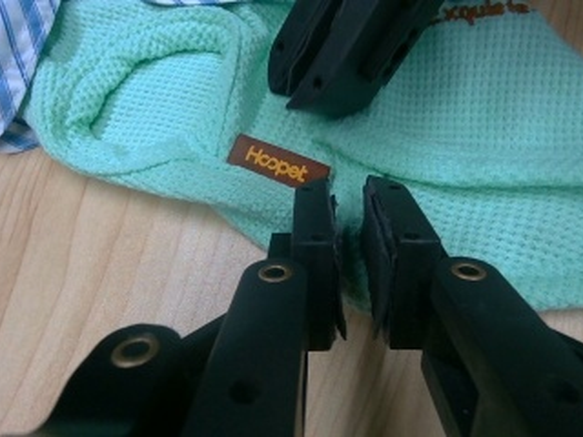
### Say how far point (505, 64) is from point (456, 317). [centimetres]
8.8 cm

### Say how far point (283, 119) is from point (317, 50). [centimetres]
2.7 cm

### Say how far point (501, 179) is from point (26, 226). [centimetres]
14.8 cm

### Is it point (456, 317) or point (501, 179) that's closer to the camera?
Point (456, 317)

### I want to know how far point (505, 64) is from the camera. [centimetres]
11.1 cm

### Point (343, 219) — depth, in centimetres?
10.3 cm

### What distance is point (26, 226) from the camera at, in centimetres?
13.8 cm

